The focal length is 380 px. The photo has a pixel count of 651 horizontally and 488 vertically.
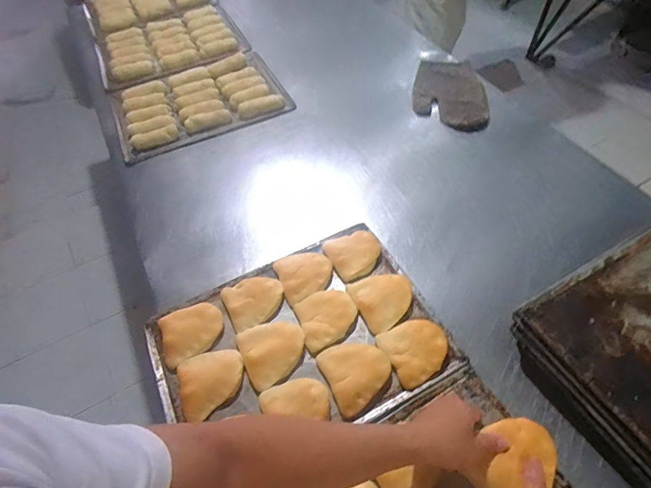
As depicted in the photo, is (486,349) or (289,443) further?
(486,349)

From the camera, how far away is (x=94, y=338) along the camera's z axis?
1522 millimetres

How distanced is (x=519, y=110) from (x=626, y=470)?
0.788m

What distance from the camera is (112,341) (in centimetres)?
152.8

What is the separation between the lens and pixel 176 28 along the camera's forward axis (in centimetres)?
128.1

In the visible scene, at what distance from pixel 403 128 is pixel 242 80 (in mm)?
478

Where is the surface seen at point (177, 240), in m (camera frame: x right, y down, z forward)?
(-0.307, -0.008, 0.793)

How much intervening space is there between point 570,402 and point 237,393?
1.587 feet

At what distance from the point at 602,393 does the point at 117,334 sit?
1.581 metres

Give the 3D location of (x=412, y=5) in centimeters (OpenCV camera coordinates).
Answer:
(37.8, -103.7, 166.2)

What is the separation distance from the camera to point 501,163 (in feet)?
2.769

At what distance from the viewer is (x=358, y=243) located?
28.62 inches

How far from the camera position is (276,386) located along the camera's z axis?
1.920 ft

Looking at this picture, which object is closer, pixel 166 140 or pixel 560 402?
pixel 560 402

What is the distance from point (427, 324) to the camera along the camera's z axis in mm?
617

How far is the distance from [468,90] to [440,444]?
87.8 cm

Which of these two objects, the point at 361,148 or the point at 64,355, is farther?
the point at 64,355

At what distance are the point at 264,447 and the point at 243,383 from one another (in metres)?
0.263

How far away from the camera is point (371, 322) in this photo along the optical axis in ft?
2.088

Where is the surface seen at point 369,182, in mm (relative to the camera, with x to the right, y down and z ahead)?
(99, -139, 861)

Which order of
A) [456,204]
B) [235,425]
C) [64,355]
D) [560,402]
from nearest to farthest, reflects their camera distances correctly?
[235,425] < [560,402] < [456,204] < [64,355]

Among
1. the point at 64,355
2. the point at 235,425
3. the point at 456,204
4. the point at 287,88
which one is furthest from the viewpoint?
the point at 64,355

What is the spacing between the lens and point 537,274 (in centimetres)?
66.4
